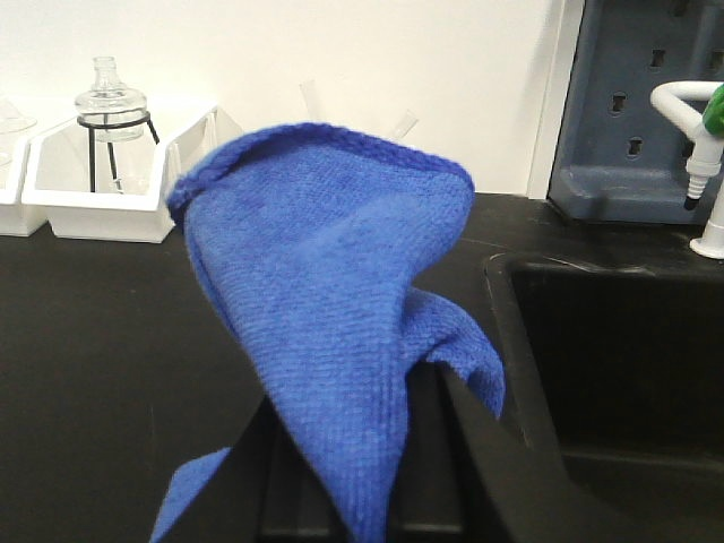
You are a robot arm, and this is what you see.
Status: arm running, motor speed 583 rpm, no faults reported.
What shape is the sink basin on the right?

It looks rectangular with rounded corners.

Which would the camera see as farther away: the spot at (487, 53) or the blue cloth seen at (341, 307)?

Farther: the spot at (487, 53)

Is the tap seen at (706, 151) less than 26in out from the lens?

Yep.

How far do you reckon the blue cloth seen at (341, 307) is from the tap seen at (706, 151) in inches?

18.2in or so.

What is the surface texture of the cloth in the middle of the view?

Soft and fuzzy, like towelling

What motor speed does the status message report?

583 rpm

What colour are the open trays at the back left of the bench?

White

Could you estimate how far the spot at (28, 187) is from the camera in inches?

I'd estimate 24.7in.

